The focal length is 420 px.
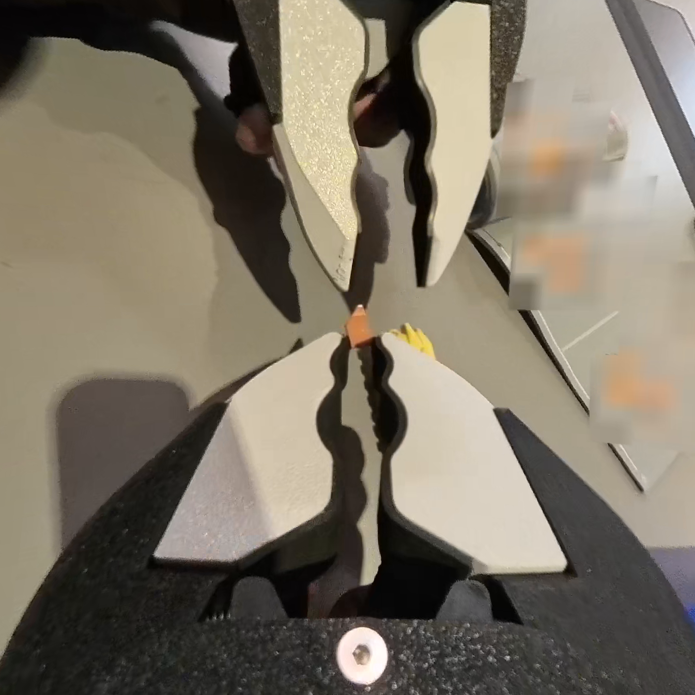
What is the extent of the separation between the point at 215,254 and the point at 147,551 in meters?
0.17

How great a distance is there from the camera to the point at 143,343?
0.605 ft

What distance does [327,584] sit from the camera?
0.17 m

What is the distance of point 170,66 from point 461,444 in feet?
0.86

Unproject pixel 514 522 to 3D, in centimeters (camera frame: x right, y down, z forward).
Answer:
(2.8, 3.0, 6.8)

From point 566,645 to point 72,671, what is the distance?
0.205 ft

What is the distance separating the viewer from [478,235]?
0.26 meters

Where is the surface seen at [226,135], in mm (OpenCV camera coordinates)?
(-65, -114, 236)

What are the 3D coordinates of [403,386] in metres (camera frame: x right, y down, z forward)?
(0.014, 0.010, 0.102)

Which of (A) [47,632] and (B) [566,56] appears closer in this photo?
(A) [47,632]

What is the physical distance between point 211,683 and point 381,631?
2.0 cm

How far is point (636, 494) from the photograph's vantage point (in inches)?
9.20

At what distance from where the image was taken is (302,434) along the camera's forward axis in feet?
0.29

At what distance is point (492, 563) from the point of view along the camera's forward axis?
0.06 meters

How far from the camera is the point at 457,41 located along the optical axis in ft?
0.46

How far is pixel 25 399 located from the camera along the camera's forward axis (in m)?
0.16

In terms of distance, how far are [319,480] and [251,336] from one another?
0.436 ft

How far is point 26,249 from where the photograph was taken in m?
0.18

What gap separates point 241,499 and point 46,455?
12.9 centimetres
